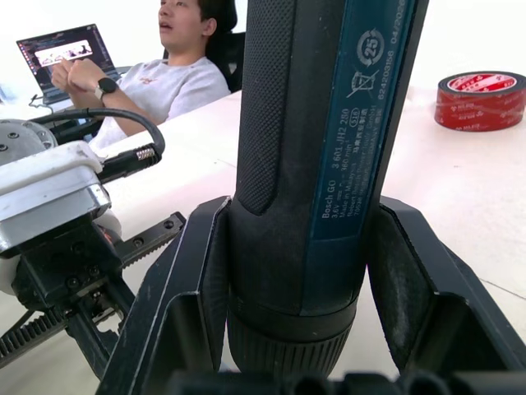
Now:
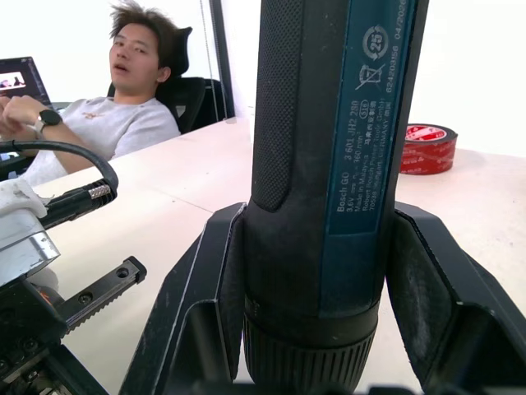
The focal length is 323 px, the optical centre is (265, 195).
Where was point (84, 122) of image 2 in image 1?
[141, 87]
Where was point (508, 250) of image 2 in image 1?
out of view
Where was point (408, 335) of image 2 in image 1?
on the gripper
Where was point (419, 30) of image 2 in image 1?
on the gripper
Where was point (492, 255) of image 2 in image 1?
out of view
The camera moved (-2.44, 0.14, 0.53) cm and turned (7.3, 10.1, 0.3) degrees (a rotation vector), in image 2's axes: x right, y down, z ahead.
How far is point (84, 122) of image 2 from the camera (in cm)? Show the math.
In image 1: (141, 87)
Lens distortion: small
Corrected for the turn = (141, 87) rotated by (-7.3, -10.1, -0.3) degrees = (76, 125)
Disparity in x = 76 - 84 = -8 px, too small to triangulate
Depth by eye ~ 88.7 cm
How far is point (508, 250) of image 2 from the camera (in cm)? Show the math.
In image 1: out of view, so can't triangulate
Depth by eye ~ 31.3 cm
